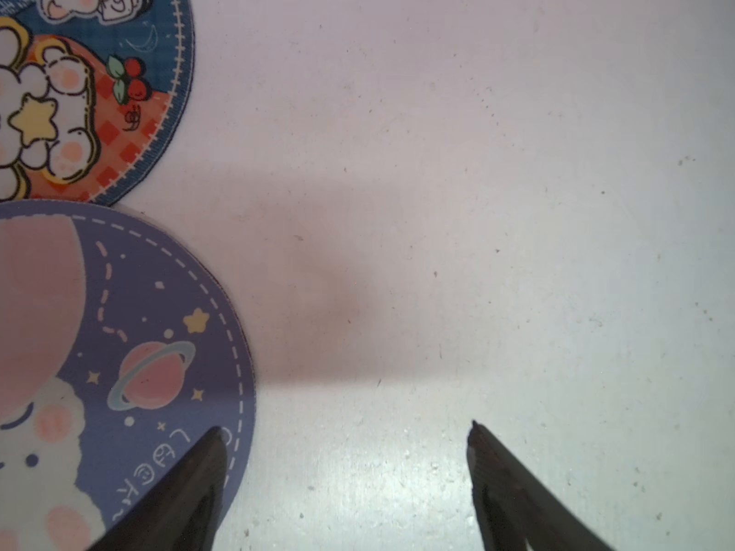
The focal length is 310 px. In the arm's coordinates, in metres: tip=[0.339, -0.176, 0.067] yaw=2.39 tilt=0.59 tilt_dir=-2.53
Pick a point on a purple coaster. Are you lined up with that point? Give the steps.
Purple coaster: at (76, 362)
Going straight down, the gripper lands at: (326, 394)
Error right in the image: about -0.113 m
Error up in the image: about 0.017 m
Image right, in the arm's axes = (cos(yaw), sin(yaw)) = (cos(2.39), sin(2.39)) = (-0.731, 0.683)
Image up, in the arm's axes = (-sin(yaw), cos(yaw)) = (-0.683, -0.731)
Move = error right * image right + error up * image up = -0.113 * (-0.731, 0.683) + 0.017 * (-0.683, -0.731) = (0.071, -0.090) m
Target = tip + move = (0.339, -0.176) + (0.071, -0.090) = (0.410, -0.266) m
Length of the move = sqrt(0.071^2 + (-0.090)^2) = 0.115 m
Lined up (within 0.02 m)? 0.115 >= 0.02, so no
